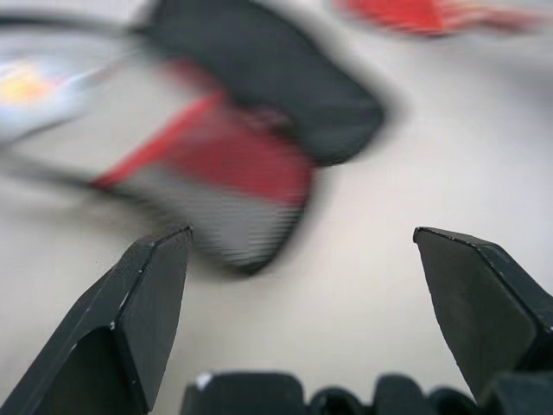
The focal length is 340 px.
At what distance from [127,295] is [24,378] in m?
0.019

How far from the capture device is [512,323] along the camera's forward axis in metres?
0.064

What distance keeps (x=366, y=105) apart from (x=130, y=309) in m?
0.294

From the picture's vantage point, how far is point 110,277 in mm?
67

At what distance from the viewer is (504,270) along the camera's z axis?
2.73 inches

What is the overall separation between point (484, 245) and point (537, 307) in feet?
0.061

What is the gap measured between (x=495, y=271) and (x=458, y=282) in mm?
13

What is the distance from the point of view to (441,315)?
8.9 centimetres

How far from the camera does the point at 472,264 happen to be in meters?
0.076

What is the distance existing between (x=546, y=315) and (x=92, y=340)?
8.0cm

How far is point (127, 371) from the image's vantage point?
62 mm

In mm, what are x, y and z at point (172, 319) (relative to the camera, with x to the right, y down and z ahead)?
(-26, 28, 84)

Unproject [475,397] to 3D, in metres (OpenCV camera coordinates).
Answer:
(0.043, 0.041, 0.073)

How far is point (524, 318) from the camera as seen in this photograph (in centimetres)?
6.1

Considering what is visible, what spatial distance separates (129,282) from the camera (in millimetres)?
66

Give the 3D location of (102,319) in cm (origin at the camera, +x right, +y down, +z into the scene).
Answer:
(-3.1, 1.9, 5.9)

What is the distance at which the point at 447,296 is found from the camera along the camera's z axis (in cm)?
8.6
